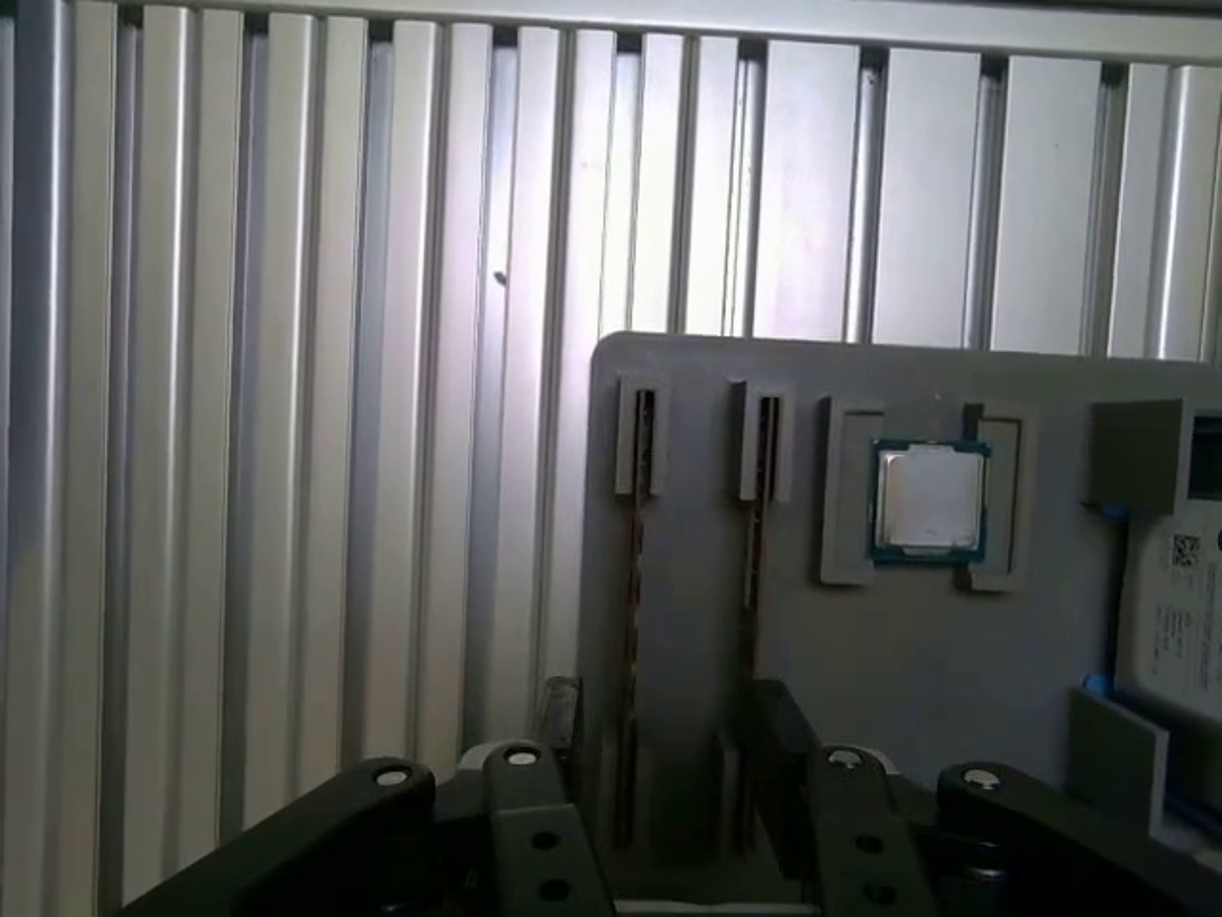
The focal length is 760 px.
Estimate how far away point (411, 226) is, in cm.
24.1
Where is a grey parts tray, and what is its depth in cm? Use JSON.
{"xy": [936, 667], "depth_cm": 24.1}
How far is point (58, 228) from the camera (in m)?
0.24
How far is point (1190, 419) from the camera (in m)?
0.20
